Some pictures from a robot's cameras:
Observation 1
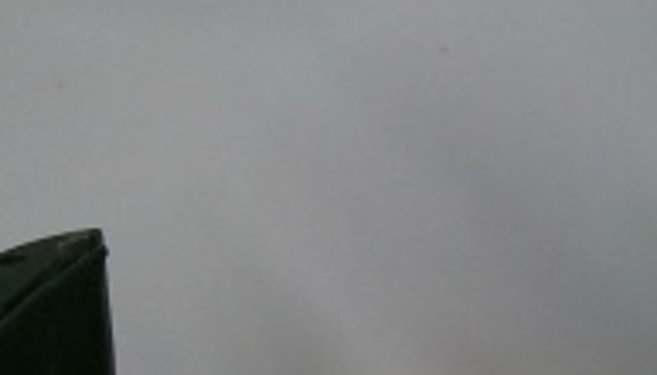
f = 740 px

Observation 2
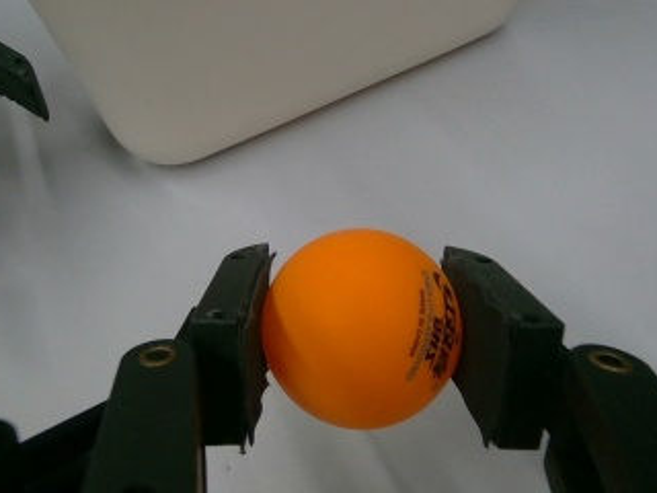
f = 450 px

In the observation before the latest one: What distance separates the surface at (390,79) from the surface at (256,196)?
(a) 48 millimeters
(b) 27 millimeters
a
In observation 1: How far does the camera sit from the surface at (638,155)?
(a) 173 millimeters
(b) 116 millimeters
a
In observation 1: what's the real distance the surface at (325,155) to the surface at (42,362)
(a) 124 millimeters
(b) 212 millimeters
a
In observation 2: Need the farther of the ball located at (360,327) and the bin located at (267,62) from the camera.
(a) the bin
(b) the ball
a
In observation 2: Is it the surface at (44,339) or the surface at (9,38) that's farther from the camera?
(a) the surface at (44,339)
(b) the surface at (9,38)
b
